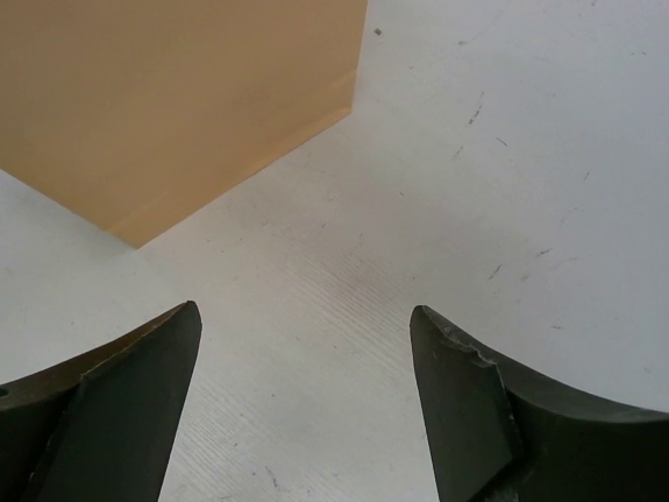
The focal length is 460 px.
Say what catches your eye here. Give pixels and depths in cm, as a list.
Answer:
- paper bag (161, 84): 21.2 cm

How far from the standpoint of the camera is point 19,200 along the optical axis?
353 mm

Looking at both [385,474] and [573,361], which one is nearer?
[385,474]

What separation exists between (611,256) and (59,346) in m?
0.44

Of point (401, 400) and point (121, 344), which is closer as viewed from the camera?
point (121, 344)

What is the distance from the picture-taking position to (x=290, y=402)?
0.33m

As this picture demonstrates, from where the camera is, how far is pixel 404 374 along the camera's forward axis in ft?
1.13

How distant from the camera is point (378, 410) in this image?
0.34 meters

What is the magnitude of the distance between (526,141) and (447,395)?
0.34m

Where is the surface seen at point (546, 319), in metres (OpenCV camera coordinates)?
(0.166, 0.054, 0.358)

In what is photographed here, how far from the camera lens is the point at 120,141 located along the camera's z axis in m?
0.23

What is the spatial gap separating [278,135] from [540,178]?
0.22 metres

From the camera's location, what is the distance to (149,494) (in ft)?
0.35

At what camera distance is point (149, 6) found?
0.17 metres

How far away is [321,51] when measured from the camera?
0.28m

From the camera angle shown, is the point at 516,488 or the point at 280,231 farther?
the point at 280,231

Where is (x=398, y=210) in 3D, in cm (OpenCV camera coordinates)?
(5.1, -3.3, 37.0)

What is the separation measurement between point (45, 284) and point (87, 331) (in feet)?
0.16
